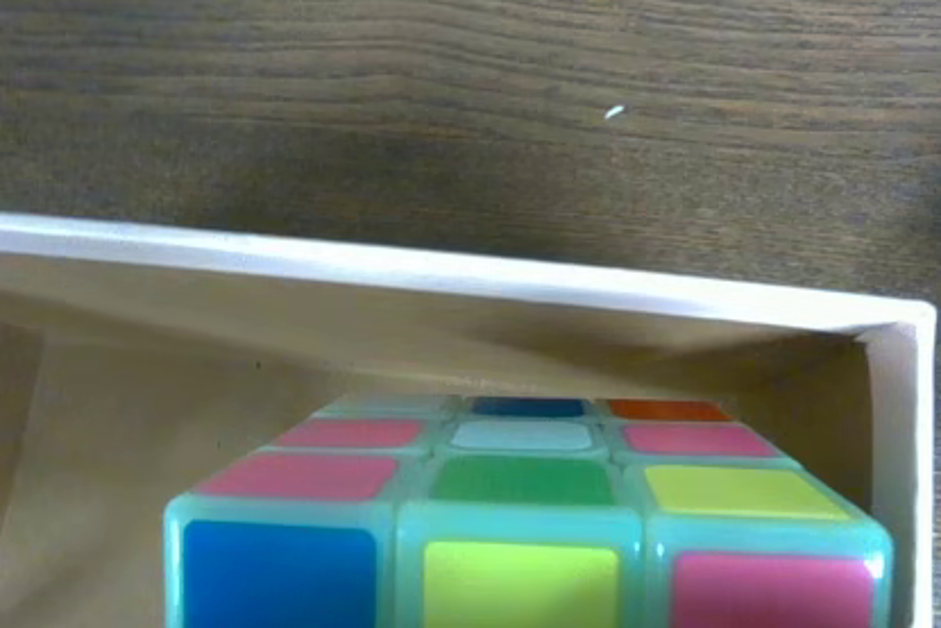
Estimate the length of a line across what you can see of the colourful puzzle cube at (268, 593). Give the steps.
Physical size ~ 1.8 cm
Opposite edges: (168, 590), (390, 597)
Size in the image = sqrt((390 - 168)**2 + (597 - 590)**2) = 222 px
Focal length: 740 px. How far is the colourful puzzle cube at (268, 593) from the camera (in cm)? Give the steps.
Distance = focal length * physical size / size in the image = 740 * 1.8 / 222 = 6.0 cm
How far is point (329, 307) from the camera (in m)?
0.109
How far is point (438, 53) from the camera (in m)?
0.211
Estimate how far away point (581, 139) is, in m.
0.203
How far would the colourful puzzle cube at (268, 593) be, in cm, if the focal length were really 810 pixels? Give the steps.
Distance = focal length * physical size / size in the image = 810 * 1.8 / 222 = 6.6 cm
